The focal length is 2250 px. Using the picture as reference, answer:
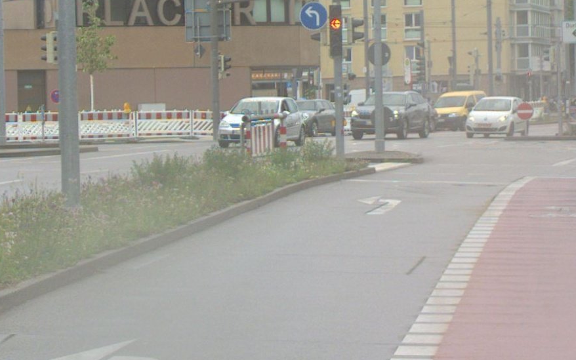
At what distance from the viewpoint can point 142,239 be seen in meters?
21.5

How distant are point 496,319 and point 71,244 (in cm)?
460

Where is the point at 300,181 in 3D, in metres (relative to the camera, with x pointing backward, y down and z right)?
(-34.30, 0.03, 0.20)

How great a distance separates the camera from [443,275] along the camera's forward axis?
19.8m

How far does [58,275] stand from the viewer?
18.1 m

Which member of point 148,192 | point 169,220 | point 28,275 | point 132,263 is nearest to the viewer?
point 28,275

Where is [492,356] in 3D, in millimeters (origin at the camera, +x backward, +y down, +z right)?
(-13671, 1059, 1231)

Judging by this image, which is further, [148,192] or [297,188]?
[297,188]

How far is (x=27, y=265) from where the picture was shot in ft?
58.8

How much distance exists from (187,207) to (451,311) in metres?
9.25

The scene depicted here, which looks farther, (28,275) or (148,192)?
(148,192)

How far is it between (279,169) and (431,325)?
19.6m

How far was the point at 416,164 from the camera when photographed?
47.9 meters

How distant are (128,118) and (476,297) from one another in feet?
198

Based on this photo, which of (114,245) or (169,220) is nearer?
(114,245)

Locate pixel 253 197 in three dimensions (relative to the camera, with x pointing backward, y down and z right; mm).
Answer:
(-30035, 229, -464)

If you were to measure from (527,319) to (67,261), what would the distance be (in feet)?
14.6

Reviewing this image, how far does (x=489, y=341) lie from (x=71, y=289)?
15.3 ft

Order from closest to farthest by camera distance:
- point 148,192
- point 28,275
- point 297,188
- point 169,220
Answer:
1. point 28,275
2. point 169,220
3. point 148,192
4. point 297,188

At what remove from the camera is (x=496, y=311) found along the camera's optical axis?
1651cm

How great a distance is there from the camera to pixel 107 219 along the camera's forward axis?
22.8 meters

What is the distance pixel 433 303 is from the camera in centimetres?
1712

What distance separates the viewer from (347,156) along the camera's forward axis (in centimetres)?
4101
